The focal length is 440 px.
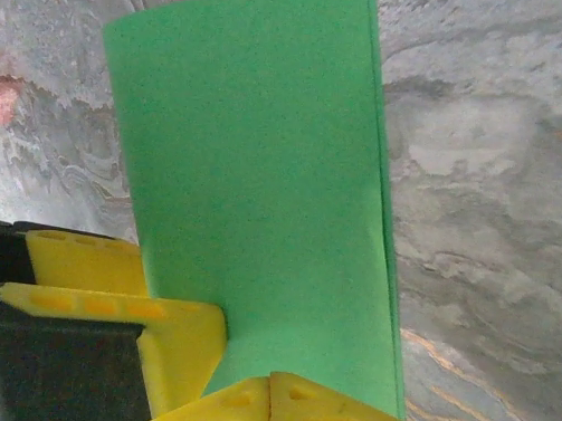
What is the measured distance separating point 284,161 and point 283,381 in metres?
0.06

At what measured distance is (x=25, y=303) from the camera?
0.10 m

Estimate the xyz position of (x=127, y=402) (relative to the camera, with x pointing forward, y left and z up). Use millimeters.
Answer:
(102, 37, -47)

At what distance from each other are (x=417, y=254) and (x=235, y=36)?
0.252 feet

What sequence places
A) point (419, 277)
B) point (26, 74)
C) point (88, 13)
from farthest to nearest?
point (26, 74) > point (88, 13) > point (419, 277)

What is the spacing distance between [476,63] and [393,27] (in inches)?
0.78

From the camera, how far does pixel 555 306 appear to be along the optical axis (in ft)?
0.27

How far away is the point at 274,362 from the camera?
0.14 metres

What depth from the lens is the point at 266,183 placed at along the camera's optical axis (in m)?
0.13

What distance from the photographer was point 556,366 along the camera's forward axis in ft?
0.27

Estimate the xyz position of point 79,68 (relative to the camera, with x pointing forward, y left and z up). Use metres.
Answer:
(0.210, 0.097, 0.069)

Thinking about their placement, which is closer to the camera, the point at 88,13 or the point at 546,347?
the point at 546,347

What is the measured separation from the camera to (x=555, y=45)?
75 mm

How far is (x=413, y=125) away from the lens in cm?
9.5

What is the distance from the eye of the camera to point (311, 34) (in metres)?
0.11

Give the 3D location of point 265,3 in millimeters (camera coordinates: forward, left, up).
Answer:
(117, 4, 54)

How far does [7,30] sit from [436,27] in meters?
0.29

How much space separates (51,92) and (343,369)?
0.717ft

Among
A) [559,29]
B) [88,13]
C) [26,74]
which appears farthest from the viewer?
[26,74]

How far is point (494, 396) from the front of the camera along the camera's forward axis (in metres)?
0.09

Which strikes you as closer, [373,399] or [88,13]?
[373,399]

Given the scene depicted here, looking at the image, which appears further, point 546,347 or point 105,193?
point 105,193

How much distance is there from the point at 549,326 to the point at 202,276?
101mm
